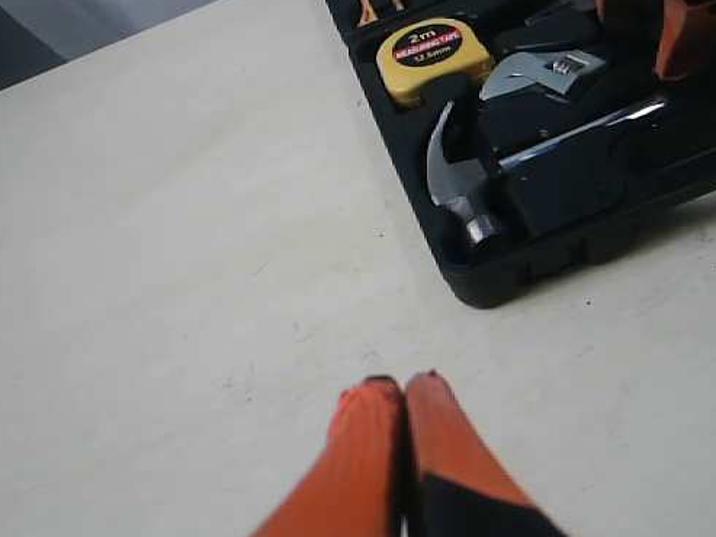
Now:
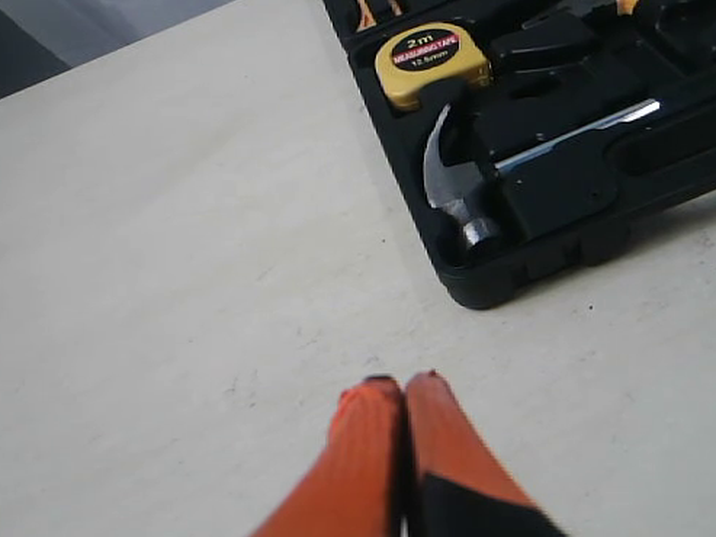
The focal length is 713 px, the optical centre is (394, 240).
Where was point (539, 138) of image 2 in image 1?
[543, 135]
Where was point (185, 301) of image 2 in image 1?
[184, 297]
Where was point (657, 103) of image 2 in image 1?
[663, 100]
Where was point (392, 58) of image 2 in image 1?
[394, 54]
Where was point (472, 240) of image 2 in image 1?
[476, 237]
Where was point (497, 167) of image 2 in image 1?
[501, 164]
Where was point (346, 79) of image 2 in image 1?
[346, 73]
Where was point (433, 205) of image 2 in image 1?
[436, 202]
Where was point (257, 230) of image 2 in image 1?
[257, 226]
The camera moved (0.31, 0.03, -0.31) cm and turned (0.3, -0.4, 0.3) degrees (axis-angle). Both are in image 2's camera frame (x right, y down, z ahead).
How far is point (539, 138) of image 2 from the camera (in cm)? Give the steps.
In image 1: (543, 135)
Lens distortion: small
Corrected for the turn = (543, 135) rotated by (-0.3, 0.4, -0.3) degrees = (548, 138)
Parallax in x = 548 − 539 = 9 px, too small to triangulate
Depth ≈ 33.4 cm
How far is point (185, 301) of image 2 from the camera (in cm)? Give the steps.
In image 1: (184, 297)
Lens distortion: small
Corrected for the turn = (184, 297) rotated by (-0.3, 0.4, -0.3) degrees = (190, 302)
Parallax in x = 190 − 185 = 5 px, too small to triangulate
Depth ≈ 37.4 cm
